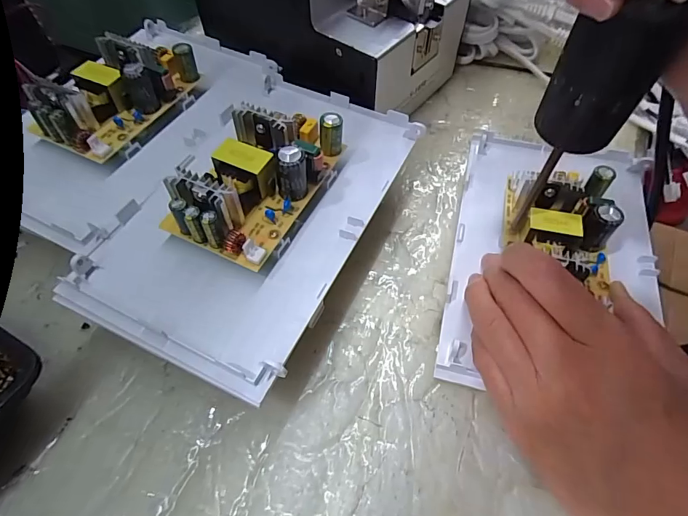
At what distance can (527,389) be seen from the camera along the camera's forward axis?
0.189 metres

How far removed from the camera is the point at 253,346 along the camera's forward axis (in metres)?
0.194

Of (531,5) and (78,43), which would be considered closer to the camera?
(531,5)

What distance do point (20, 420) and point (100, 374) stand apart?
0.040 m

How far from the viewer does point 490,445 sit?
8.17 inches

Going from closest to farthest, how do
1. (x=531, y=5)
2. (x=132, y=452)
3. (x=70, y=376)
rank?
(x=132, y=452) → (x=70, y=376) → (x=531, y=5)

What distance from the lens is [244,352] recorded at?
0.629 ft

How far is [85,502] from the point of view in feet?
0.633

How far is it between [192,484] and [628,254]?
279 millimetres

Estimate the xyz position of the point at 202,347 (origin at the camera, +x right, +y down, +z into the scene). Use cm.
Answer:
(-6.5, 4.1, 19.2)

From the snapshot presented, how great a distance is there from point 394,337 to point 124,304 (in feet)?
0.463

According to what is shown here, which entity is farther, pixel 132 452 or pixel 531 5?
pixel 531 5

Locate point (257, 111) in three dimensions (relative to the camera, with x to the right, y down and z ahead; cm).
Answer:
(-4.8, -8.1, 23.2)

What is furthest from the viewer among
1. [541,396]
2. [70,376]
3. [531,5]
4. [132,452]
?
[531,5]

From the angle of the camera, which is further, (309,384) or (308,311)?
(309,384)

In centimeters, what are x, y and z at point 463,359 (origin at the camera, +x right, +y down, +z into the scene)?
(6.5, 5.5, 22.8)

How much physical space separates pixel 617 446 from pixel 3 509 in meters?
0.271

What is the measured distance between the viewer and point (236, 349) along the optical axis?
19.2cm

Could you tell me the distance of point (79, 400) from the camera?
0.723 ft

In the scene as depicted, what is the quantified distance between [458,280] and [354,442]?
0.113m

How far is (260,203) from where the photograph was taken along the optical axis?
0.742 feet

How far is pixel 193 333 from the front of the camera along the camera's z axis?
0.195 m

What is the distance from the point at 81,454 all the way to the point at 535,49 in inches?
17.43
